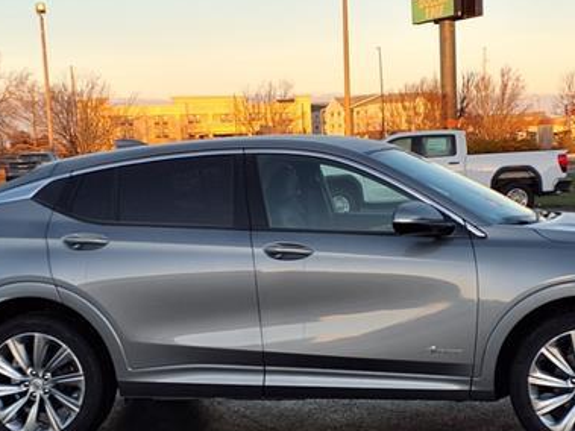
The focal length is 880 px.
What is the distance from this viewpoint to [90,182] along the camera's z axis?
538 centimetres

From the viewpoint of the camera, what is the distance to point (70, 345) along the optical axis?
517 centimetres

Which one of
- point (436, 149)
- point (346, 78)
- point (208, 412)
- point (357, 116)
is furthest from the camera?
point (357, 116)

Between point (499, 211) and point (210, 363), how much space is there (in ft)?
6.17

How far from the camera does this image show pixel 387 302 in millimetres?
4719

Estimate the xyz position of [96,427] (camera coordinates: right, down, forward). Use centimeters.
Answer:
(-112, 125, 523)

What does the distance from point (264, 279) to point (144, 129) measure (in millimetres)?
74724

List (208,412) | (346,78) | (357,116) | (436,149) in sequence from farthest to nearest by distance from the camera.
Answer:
1. (357,116)
2. (346,78)
3. (436,149)
4. (208,412)

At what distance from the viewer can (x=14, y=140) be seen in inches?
2532

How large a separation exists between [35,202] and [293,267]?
1.66 metres

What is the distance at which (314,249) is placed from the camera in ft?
15.9

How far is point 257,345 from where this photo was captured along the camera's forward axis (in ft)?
16.1

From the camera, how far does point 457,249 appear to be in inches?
184

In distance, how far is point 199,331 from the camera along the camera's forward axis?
4.99 meters

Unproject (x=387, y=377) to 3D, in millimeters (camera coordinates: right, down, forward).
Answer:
(543, 878, 4745)

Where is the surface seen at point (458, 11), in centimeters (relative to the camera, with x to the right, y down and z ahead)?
(512, -608, 2643)

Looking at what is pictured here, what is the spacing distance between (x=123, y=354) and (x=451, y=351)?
186cm

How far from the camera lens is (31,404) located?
5.22 meters

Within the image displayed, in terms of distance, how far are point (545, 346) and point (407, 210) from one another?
40.4 inches

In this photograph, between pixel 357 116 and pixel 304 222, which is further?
pixel 357 116

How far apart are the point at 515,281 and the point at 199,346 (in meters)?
1.78

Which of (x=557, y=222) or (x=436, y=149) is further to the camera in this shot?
(x=436, y=149)

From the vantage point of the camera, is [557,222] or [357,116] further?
[357,116]
